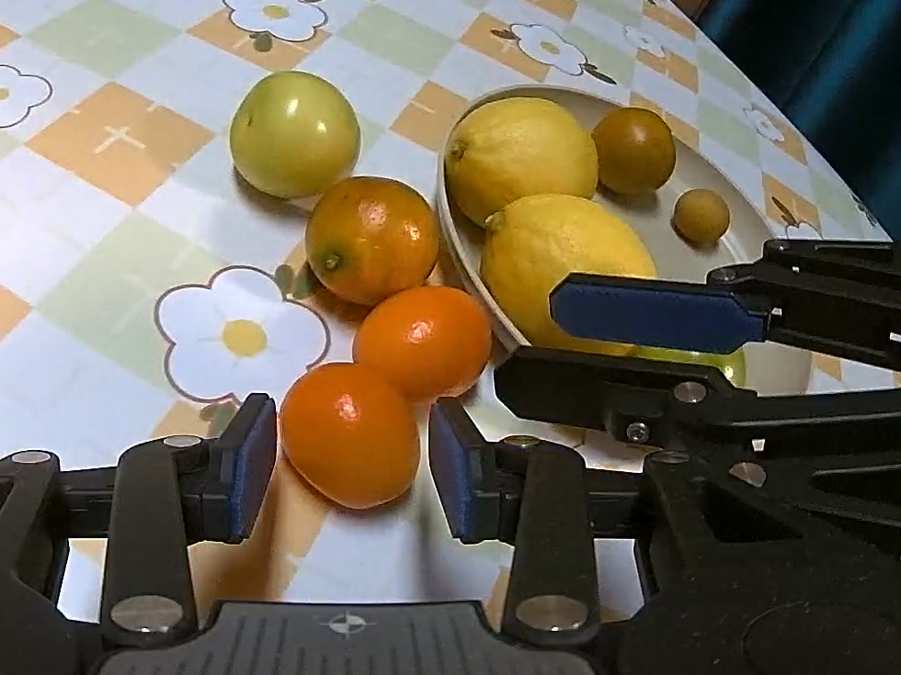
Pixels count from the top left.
Which side of the green apple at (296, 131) would you tap to send it toward the middle of the picture, right or left? left
Which is safer from a crop that removes the bottom part of the photo, the green apple or the tangerine at (372, 239)? the green apple
